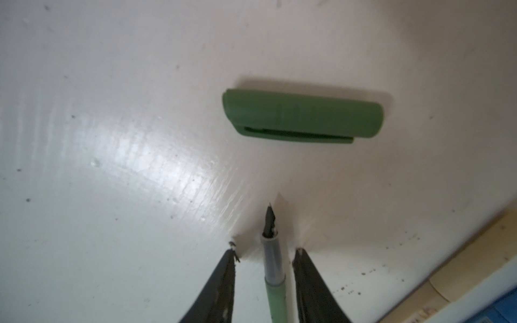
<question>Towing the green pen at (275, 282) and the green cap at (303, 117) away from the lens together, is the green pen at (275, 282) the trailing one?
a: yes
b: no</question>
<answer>b: no</answer>
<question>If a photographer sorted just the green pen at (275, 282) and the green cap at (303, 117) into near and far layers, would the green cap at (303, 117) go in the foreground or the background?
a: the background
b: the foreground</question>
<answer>b: the foreground</answer>
